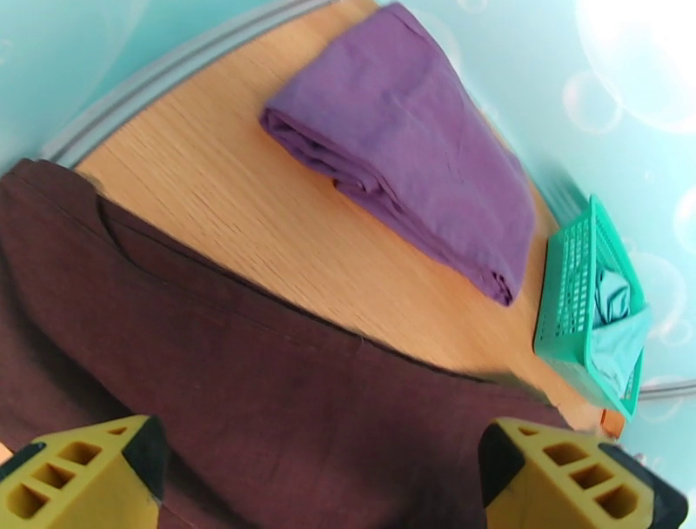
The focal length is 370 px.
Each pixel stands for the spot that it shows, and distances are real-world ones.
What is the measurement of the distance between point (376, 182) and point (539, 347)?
31.5cm

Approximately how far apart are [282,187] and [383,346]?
0.525 ft

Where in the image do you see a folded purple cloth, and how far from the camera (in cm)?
(409, 148), 32.1 cm

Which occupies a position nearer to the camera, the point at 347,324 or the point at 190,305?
the point at 190,305

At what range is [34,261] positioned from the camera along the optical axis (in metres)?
0.189

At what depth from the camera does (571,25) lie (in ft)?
1.036

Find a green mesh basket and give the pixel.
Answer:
(569, 296)

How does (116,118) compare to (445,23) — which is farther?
(445,23)

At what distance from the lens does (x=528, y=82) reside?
428 millimetres

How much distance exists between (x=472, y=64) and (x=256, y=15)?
32.7cm

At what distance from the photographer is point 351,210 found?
1.058 ft

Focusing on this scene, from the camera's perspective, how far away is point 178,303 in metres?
0.237

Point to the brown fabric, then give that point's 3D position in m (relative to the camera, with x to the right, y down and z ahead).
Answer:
[217, 391], at (-0.078, 0.087, 0.239)

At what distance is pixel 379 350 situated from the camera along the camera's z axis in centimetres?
30.8

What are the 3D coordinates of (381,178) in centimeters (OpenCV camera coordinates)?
(4.4, -7.4, 29.9)

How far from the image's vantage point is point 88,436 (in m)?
0.066

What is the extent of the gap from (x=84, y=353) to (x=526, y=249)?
438mm

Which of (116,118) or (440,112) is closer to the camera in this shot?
(116,118)

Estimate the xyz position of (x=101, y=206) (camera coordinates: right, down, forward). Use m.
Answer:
(-0.163, -0.044, 0.222)

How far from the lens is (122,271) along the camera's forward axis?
8.75 inches
